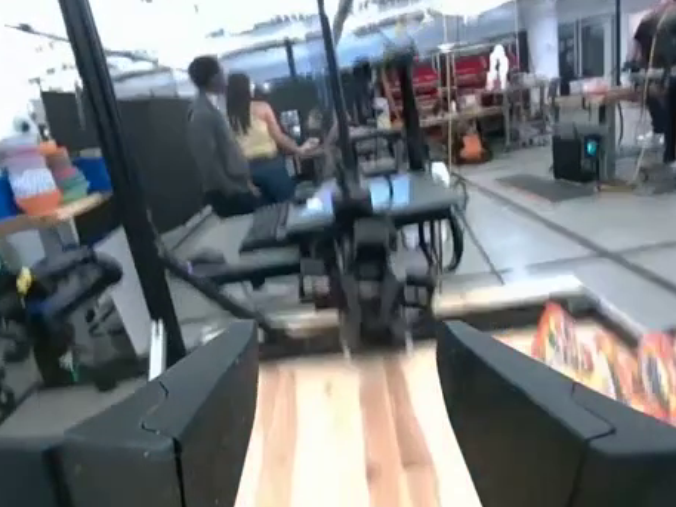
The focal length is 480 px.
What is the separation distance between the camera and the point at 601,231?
135.14 inches

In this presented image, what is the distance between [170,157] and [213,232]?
7.374 ft

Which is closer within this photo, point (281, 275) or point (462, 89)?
point (281, 275)

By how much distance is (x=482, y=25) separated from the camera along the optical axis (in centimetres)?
466.8

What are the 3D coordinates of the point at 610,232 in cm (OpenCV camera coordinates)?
(184.2, -13.8, 337.8)

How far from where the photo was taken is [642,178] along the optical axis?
412.9 centimetres

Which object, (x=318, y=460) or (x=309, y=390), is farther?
(x=309, y=390)

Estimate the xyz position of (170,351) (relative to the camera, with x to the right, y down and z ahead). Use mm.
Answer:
(-295, 172, 823)

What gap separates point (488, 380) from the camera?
0.278 feet

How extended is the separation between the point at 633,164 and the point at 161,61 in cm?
412.6

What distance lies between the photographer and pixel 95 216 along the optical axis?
9.405 feet

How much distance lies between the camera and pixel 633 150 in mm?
4364

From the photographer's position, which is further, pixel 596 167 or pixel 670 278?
pixel 596 167

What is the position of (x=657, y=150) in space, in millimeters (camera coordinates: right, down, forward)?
(2694, -874, 4232)

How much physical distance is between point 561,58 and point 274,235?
4527 millimetres

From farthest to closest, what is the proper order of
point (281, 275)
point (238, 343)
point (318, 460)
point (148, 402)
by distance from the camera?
point (281, 275)
point (318, 460)
point (238, 343)
point (148, 402)

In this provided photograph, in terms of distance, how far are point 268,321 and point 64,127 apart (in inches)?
93.67

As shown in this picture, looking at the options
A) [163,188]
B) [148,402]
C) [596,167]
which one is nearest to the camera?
[148,402]

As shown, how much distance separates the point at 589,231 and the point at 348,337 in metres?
3.18

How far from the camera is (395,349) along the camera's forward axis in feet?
2.72

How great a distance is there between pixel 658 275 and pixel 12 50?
4328 mm

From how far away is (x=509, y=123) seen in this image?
16.164 feet

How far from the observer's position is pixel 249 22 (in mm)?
3863
